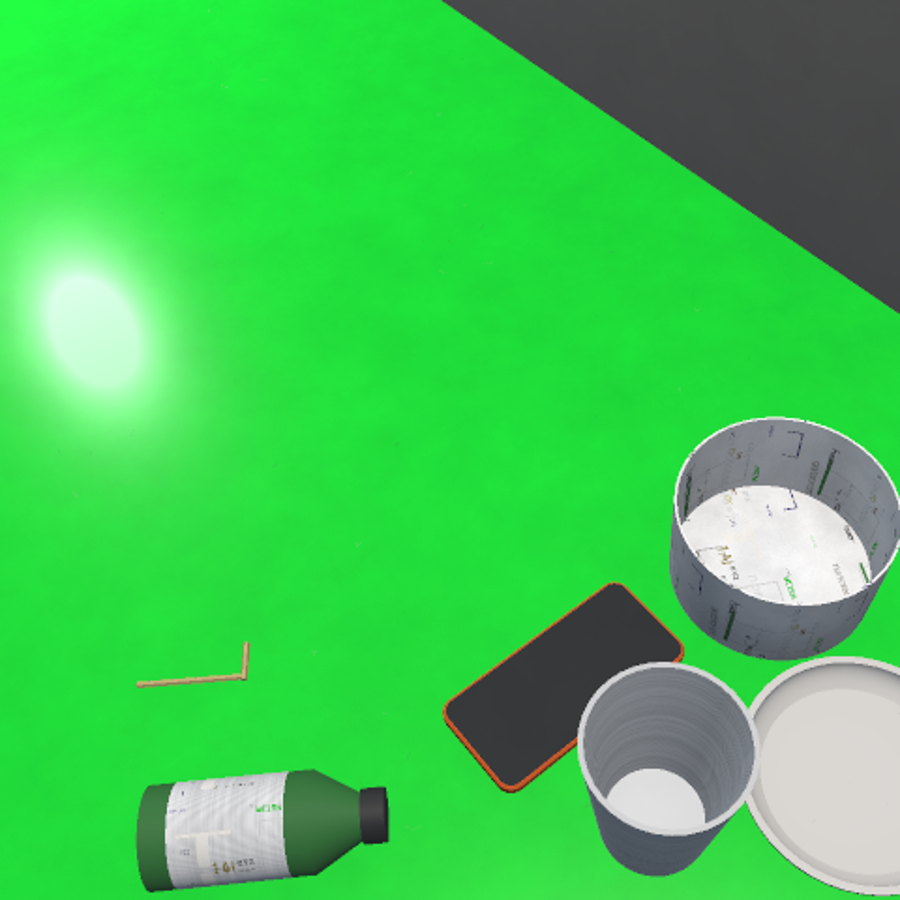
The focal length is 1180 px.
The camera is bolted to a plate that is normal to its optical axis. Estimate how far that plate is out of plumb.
Around 53°.

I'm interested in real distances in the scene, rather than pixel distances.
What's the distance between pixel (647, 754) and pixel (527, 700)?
Around 8 centimetres.

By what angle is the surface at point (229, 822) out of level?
Around 12°.

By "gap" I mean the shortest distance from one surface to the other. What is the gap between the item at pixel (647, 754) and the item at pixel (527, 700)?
Around 3 centimetres.

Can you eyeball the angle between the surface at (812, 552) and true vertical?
Around 90°.

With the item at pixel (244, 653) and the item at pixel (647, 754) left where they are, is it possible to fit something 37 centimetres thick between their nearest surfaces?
No.

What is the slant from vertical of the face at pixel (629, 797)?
Around 90°.

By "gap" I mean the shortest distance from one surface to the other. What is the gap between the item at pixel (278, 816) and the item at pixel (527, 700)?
Around 6 centimetres.

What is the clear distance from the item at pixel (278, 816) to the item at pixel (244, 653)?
Around 8 centimetres.

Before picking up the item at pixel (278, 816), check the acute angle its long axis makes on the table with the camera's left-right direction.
Around 3°.

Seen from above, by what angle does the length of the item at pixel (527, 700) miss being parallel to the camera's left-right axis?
Around 37°.

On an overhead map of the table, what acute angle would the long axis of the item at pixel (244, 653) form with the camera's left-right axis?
Around 2°.

